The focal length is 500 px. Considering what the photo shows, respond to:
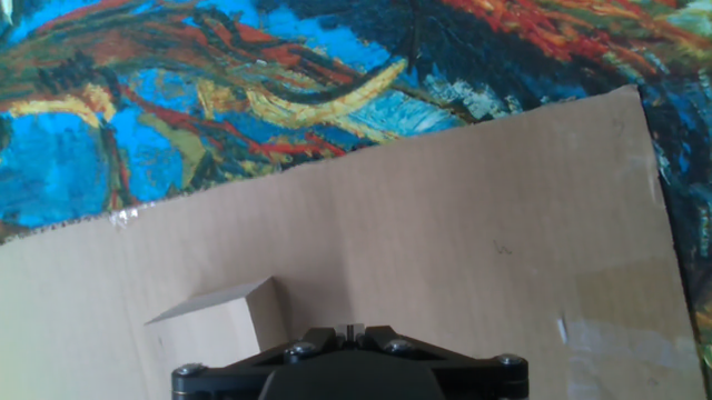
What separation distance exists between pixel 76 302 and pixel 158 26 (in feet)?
0.631

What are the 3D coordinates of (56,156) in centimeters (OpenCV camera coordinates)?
(-20.3, -2.7, 33.9)

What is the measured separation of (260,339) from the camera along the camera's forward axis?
274mm

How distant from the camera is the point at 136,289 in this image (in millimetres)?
335

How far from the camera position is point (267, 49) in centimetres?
32.9

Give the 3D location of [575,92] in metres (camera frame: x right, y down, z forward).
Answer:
(0.137, -0.065, 0.319)

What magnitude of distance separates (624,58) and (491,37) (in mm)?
83

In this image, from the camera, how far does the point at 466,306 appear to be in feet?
1.060

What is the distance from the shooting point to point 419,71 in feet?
1.058

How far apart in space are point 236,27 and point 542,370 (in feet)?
0.974

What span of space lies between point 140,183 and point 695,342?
373mm

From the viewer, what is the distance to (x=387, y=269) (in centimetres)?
32.5

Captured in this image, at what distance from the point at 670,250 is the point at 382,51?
22.1 centimetres

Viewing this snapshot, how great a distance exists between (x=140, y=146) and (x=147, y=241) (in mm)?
64

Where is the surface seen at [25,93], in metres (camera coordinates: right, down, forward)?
(-0.224, -0.068, 0.338)

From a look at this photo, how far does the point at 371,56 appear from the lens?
32.5 centimetres

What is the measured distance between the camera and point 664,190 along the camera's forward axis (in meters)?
0.317

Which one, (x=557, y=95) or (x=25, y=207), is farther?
(x=25, y=207)

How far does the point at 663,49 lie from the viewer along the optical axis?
31.4 centimetres
